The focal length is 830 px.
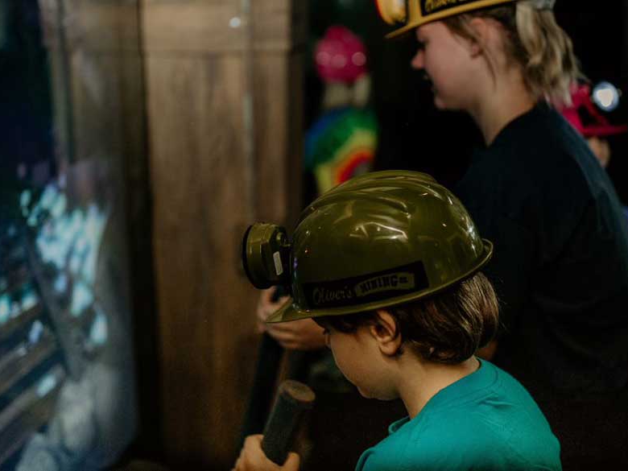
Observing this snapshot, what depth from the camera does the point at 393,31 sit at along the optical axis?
7.74ft

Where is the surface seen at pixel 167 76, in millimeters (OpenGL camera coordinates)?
(-578, 624, -3243)

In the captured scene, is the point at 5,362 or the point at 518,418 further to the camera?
the point at 5,362

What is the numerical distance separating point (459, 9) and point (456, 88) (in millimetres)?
226

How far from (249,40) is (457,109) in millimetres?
1052

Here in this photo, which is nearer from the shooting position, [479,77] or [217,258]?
[479,77]

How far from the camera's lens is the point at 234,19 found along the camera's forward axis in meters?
3.10

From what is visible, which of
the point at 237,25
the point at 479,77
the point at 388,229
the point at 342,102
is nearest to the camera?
the point at 388,229

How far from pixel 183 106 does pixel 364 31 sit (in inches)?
57.6

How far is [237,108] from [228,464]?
1599 millimetres

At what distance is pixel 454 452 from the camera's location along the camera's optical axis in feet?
4.57

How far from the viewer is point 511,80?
7.53ft

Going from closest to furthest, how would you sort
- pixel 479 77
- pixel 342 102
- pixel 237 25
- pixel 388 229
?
pixel 388 229 < pixel 479 77 < pixel 237 25 < pixel 342 102

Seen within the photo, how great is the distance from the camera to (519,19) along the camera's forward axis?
2.26 meters

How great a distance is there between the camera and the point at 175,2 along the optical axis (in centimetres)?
315

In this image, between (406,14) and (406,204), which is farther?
(406,14)

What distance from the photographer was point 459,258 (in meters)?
1.48

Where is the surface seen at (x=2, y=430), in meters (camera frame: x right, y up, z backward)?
(-0.94, -0.59, -2.48)

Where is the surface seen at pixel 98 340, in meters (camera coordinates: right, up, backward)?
(-0.82, -0.40, -3.13)

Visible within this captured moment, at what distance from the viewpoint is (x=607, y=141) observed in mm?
3707

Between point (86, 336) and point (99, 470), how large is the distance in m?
0.58

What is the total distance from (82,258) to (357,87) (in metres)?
2.07

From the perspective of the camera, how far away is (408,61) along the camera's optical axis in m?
3.80
